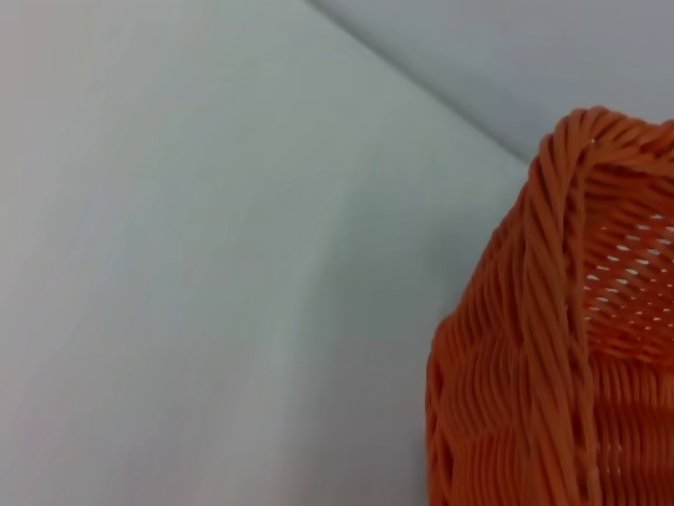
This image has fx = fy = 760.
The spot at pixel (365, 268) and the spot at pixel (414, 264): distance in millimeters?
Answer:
around 30 mm
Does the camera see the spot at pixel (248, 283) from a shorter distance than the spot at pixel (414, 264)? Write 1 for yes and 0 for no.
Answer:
1
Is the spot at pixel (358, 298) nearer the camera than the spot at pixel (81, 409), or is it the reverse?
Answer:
the spot at pixel (81, 409)
